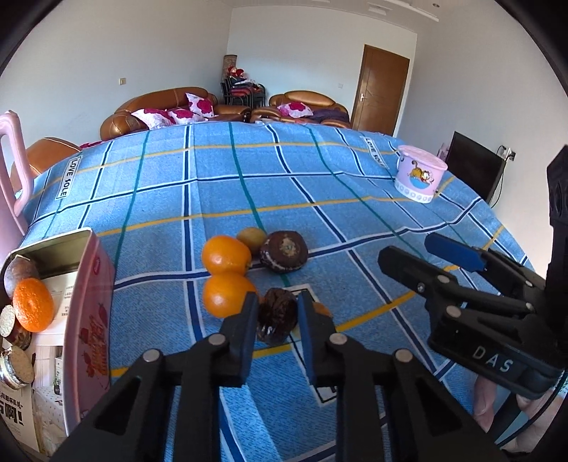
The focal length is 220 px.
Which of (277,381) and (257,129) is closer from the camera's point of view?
(277,381)

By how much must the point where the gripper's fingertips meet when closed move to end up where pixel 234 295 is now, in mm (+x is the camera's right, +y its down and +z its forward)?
(-28, -1, 4)

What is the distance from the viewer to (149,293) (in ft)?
0.488

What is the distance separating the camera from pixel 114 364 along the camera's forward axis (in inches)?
3.98

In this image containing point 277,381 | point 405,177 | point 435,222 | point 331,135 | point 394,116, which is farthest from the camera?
point 394,116

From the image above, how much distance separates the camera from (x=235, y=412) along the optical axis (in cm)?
9.7

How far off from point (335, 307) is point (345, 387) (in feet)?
0.374

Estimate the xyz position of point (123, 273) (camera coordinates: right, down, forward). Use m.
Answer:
(-0.140, 0.027, 0.159)

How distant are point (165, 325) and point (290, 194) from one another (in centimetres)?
21.4

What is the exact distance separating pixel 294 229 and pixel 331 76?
416.1 cm

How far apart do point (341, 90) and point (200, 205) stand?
4146 mm

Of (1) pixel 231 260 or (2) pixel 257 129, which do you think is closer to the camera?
(1) pixel 231 260

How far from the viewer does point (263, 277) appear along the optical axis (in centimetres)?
17.8

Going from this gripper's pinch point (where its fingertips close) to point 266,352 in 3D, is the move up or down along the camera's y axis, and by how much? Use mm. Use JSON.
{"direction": "down", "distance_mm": 37}

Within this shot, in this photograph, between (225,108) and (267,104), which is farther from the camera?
(267,104)

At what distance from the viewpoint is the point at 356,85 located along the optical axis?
2.987 metres

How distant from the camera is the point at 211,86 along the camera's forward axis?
2.948m

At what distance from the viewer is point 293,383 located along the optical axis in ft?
0.377

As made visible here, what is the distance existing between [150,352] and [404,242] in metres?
0.259

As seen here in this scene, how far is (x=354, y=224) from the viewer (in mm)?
245

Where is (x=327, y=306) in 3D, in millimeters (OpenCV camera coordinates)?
(39, 50, 164)

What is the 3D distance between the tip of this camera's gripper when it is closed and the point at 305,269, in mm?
66

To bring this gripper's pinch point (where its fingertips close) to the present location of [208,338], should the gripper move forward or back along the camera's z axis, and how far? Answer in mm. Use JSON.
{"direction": "back", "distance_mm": 55}

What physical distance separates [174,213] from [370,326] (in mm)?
229

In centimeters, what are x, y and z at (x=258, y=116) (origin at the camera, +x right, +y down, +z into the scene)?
(-28.4, -189.1, 284.7)

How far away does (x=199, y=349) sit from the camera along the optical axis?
0.228 feet

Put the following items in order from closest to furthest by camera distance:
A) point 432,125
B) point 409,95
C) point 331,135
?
point 331,135 → point 432,125 → point 409,95
